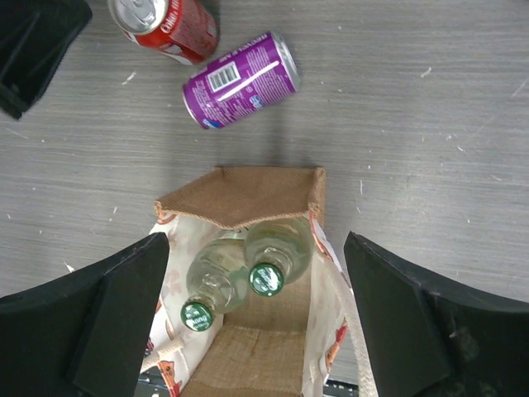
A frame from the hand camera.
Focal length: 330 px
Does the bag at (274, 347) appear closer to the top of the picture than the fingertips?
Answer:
No.
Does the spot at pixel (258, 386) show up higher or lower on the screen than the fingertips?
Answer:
In the photo, the spot at pixel (258, 386) appears lower than the fingertips.
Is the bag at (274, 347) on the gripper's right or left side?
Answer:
From what I can see, right.
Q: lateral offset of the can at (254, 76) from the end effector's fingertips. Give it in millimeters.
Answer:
About 4 millimeters to the left.
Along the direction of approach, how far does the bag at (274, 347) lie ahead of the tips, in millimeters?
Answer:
Close to 34 millimeters.
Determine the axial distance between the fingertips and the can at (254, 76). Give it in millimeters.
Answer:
Approximately 207 millimeters.
